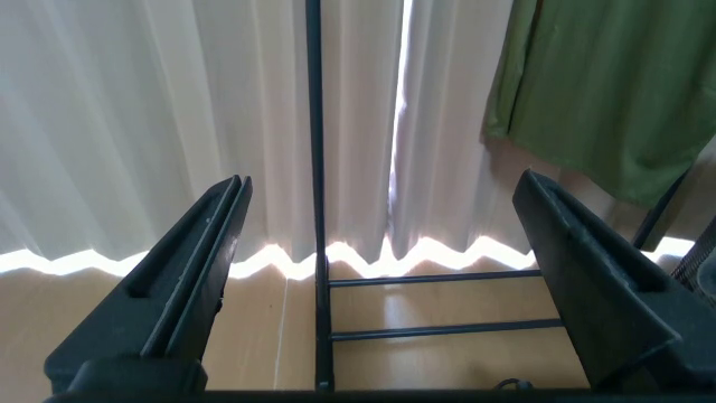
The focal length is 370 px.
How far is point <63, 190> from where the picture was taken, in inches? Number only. 35.0
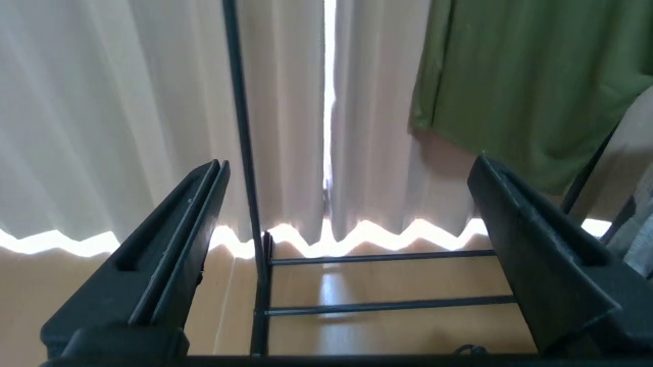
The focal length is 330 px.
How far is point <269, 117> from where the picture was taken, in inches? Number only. 32.0
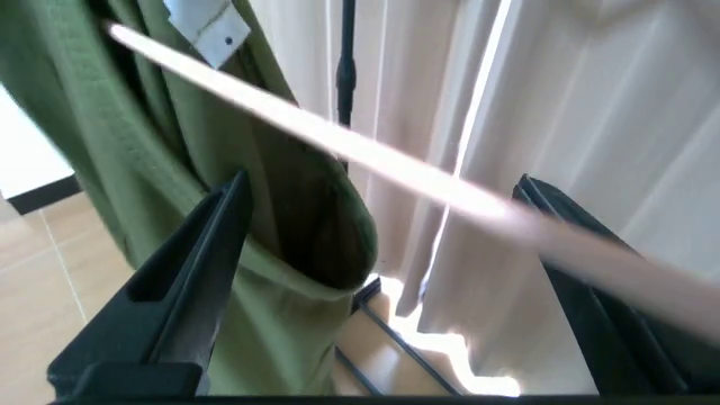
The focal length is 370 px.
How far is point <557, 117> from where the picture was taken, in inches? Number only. 20.7
